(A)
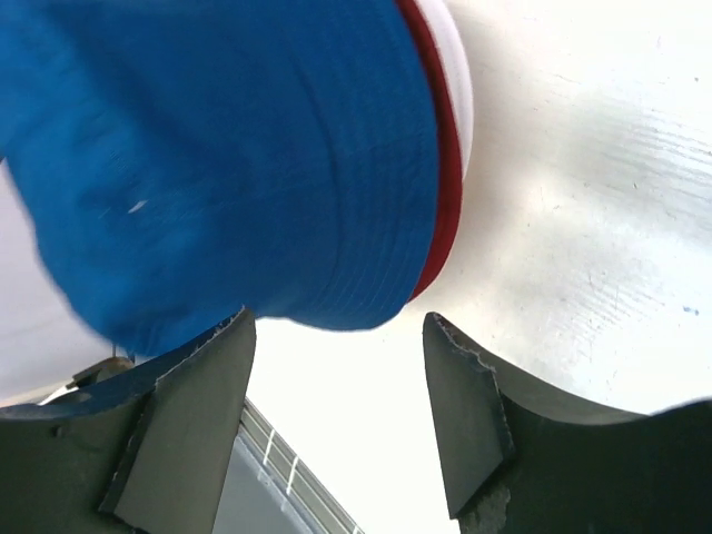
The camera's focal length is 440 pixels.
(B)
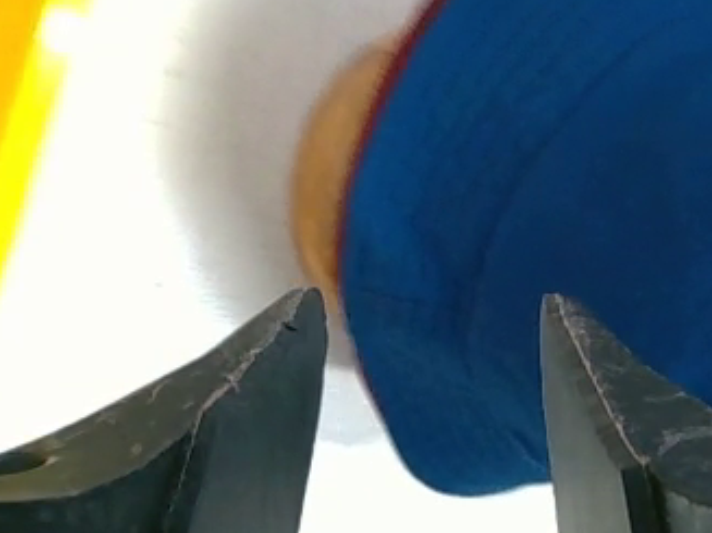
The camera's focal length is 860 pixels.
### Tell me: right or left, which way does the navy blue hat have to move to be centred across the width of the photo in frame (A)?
right

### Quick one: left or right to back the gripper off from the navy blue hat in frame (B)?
left

